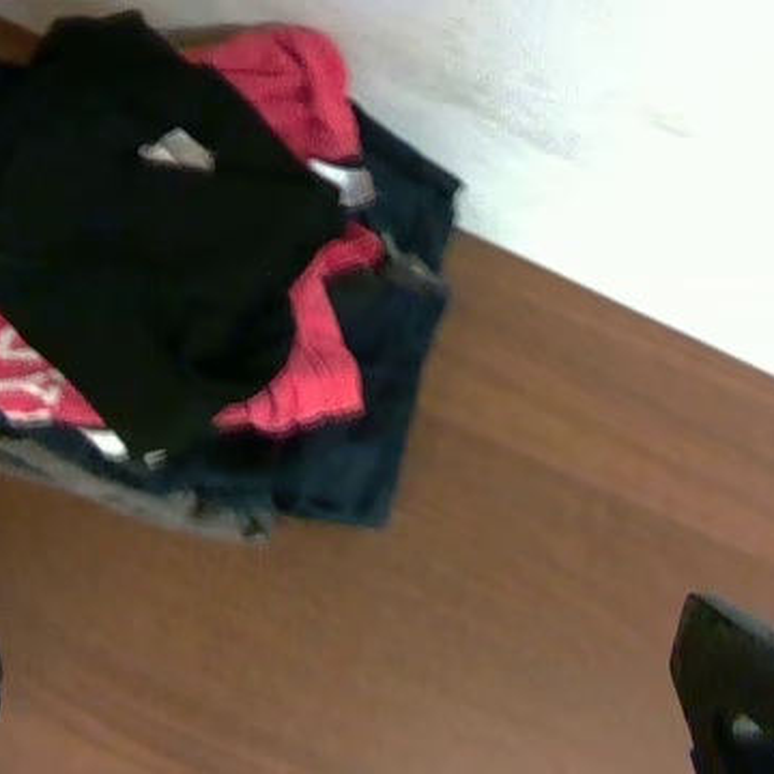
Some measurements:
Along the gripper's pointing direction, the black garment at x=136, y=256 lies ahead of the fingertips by 249 mm.
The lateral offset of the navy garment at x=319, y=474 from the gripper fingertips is 13 mm to the left.
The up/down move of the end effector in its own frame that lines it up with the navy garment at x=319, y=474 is 151 mm down.
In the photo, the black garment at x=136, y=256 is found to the left of the gripper.
